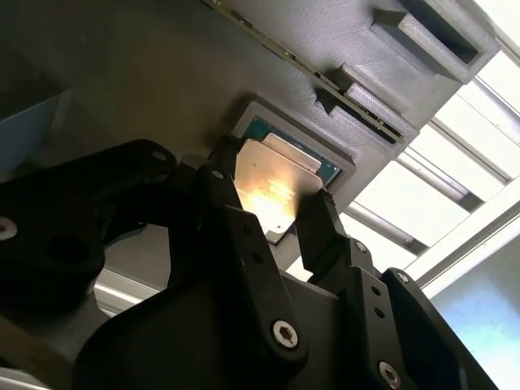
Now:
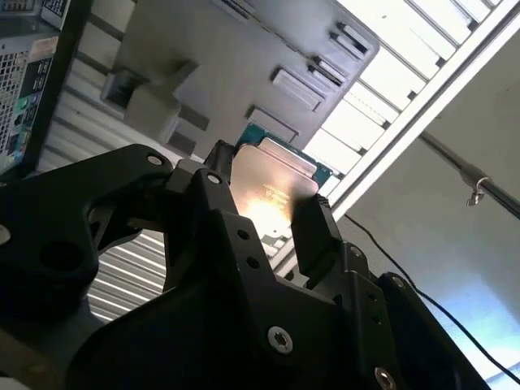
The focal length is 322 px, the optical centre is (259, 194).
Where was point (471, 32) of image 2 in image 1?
out of view
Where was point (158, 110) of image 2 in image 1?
out of view
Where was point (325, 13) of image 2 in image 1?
out of view
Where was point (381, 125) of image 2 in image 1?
[462, 205]
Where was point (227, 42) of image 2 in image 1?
[119, 38]
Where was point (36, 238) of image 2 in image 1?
on the gripper
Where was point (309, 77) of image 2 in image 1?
[318, 117]
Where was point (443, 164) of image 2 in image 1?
hidden
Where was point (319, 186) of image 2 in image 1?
moved
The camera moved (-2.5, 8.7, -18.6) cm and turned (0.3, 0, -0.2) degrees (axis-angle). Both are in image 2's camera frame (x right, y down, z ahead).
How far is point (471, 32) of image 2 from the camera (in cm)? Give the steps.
Same point in image 1: out of view, so can't triangulate
Depth ≈ 31.7 cm
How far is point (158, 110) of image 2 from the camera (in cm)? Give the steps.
Same point in image 1: out of view, so can't triangulate
Depth ≈ 20.9 cm
